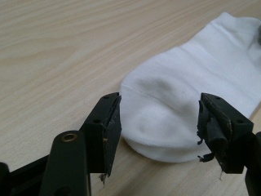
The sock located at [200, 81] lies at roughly 132 mm from the camera.
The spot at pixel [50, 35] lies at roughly 161 mm from the camera.
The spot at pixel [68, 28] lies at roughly 168 mm from the camera.
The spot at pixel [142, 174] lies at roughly 107 mm from the camera.
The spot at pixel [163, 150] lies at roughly 95 mm from the camera.
